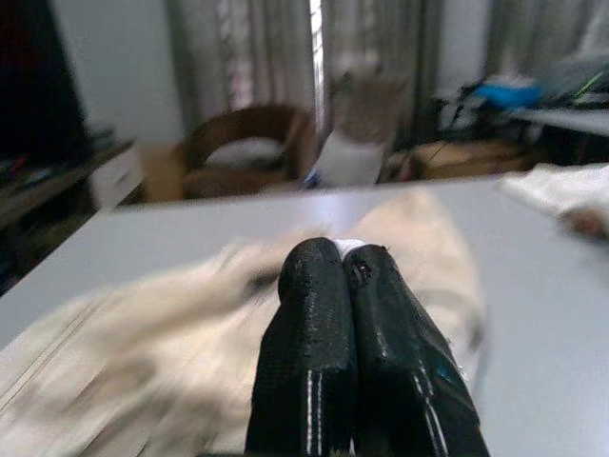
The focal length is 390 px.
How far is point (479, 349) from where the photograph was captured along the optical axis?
0.347m

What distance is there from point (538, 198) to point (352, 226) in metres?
0.355

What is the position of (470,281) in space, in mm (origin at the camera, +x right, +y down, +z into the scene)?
(175, 55, 413)

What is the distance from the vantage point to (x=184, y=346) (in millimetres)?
323

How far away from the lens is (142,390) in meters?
0.265

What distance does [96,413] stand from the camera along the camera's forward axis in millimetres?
256

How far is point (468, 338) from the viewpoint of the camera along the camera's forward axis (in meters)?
0.331

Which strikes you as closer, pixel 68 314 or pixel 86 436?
pixel 86 436

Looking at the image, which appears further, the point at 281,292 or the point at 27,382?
the point at 27,382

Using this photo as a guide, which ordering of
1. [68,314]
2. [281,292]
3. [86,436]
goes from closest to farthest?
[281,292]
[86,436]
[68,314]

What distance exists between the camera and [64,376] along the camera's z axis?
0.981 ft

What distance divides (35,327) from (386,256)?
359mm

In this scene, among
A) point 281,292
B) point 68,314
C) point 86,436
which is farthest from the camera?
point 68,314

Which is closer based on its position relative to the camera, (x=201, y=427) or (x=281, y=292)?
(x=281, y=292)

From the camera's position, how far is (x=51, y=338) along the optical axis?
12.88 inches

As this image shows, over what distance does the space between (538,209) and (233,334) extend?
578 mm

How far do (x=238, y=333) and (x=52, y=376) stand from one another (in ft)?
0.472

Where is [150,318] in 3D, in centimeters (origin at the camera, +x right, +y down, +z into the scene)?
(-14.6, 8.3, 36.3)

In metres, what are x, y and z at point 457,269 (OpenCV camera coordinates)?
(0.170, 0.045, 0.436)

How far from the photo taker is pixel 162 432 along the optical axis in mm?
255

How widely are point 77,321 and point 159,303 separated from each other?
0.230 ft

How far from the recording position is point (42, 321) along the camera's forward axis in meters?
0.340
